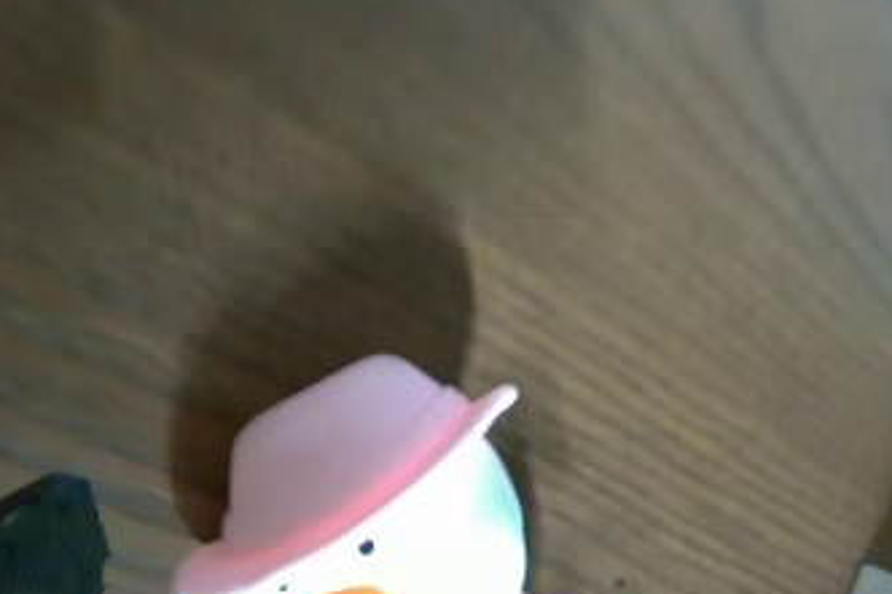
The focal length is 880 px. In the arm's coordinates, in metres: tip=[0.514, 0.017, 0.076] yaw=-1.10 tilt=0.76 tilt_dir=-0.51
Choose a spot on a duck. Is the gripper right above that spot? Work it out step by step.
Duck: at (364, 565)
Spot straight below the gripper: (204, 368)
Offset right in the picture: about 0.007 m
Offset up in the picture: about -0.022 m
Picture right, in the arm's axes = (cos(yaw), sin(yaw)) = (cos(-1.10), sin(-1.10)) = (0.454, -0.891)
Picture up, in the arm's axes = (-sin(yaw), cos(yaw)) = (0.891, 0.454)
Move = offset right * picture right + offset up * picture up = 0.007 * (0.454, -0.891) + (-0.022) * (0.891, 0.454) = (-0.016, -0.016) m
Target = tip + move = (0.514, 0.017) + (-0.016, -0.016) = (0.498, 0.001) m
Length of the move = sqrt((-0.016)^2 + (-0.016)^2) = 0.023 m
Lined up (within 0.02 m)? 0.023 >= 0.02, so no
